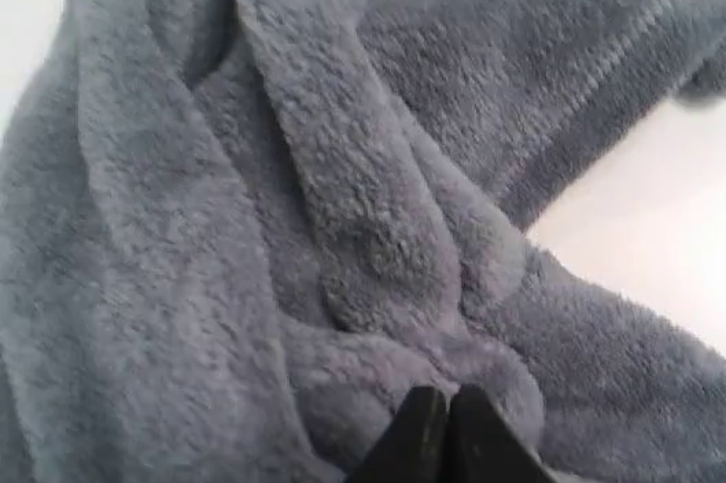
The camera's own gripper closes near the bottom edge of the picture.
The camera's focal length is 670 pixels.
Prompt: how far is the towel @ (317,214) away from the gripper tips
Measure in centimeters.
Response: 8.4 cm

